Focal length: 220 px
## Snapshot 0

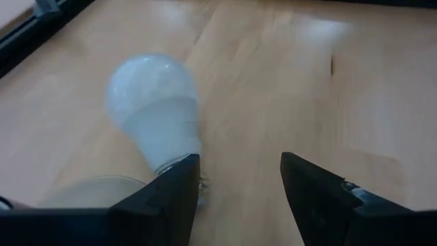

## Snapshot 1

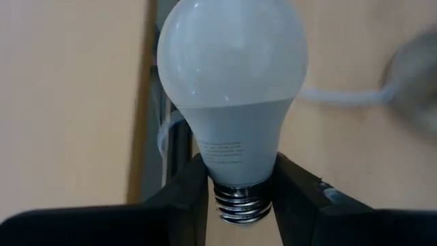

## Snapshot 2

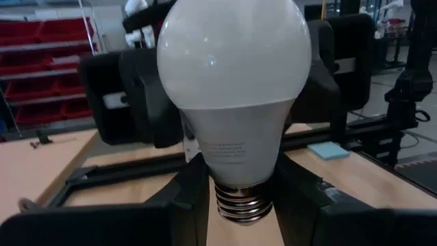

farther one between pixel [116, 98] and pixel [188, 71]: Pixel [116, 98].
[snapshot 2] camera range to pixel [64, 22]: 2884 mm.
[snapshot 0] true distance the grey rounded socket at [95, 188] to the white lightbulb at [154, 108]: 65 mm.
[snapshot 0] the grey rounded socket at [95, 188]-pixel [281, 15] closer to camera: The grey rounded socket at [95, 188].
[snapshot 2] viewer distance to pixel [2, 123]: 2612 mm.
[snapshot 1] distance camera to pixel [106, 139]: 259 mm.
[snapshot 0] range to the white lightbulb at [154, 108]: 126 mm.
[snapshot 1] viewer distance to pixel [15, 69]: 342 mm.
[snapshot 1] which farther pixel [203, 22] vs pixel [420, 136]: Pixel [420, 136].
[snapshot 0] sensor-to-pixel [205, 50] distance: 208 mm.
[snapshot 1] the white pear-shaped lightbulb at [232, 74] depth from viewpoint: 68 mm.
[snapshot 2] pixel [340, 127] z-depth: 628 mm.
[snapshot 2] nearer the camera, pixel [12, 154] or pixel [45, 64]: Pixel [12, 154].
